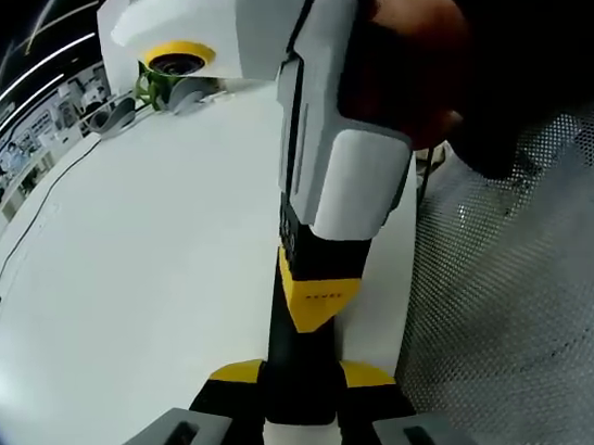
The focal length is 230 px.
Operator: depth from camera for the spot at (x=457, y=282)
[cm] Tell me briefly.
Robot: About 12.3 centimeters from the camera.
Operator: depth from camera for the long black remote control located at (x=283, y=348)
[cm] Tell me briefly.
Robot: About 11.3 centimeters from the camera.
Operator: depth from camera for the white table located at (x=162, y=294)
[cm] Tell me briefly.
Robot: About 14.8 centimeters from the camera.
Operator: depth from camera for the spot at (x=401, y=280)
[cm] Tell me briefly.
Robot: About 14.9 centimeters from the camera.
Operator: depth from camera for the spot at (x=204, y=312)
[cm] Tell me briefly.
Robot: About 13.9 centimeters from the camera.
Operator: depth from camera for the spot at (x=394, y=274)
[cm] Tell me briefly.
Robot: About 15.3 centimeters from the camera.
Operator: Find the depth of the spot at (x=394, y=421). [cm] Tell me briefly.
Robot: 4.4 centimeters from the camera.
